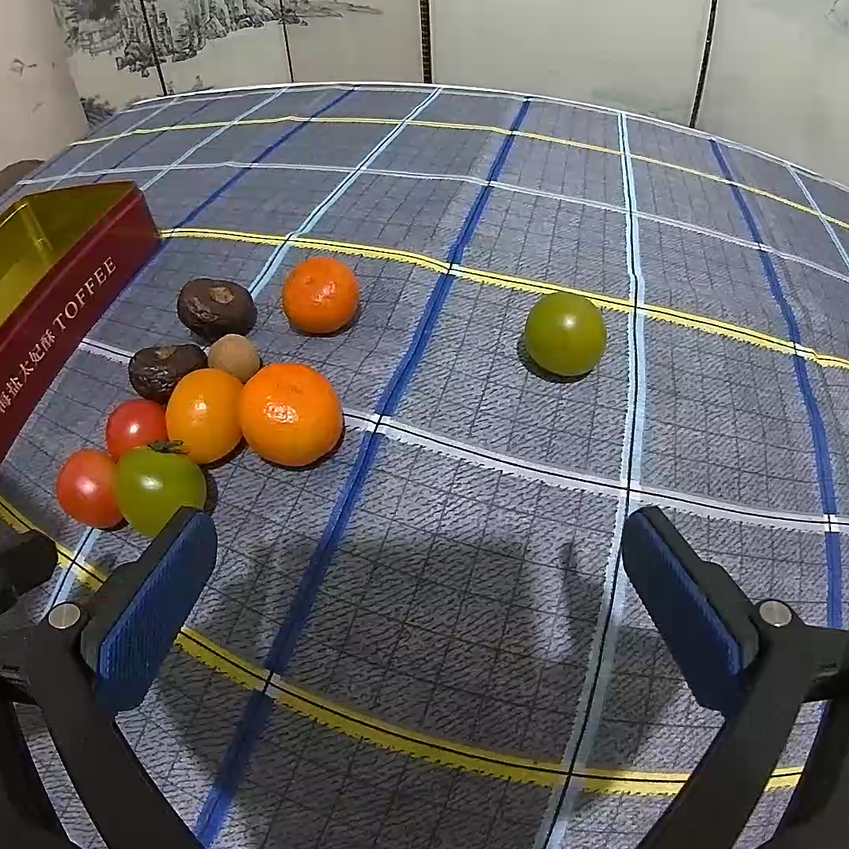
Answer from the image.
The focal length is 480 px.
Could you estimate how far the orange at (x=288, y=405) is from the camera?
About 0.170 meters
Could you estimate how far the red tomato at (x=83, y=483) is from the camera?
About 0.153 meters
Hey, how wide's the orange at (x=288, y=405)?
About 0.039 meters
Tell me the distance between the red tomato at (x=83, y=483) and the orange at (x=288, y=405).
About 0.092 meters
